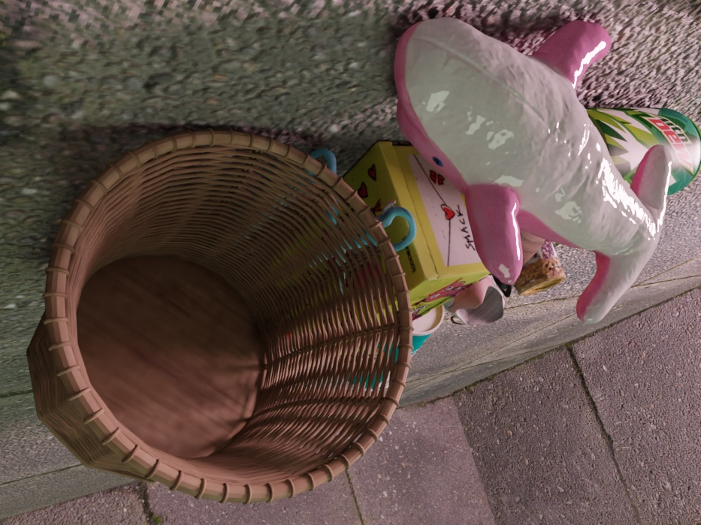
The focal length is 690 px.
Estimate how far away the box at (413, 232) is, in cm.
60.7
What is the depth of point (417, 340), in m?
0.857
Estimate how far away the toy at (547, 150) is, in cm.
48.0
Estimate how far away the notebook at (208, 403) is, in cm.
85.9
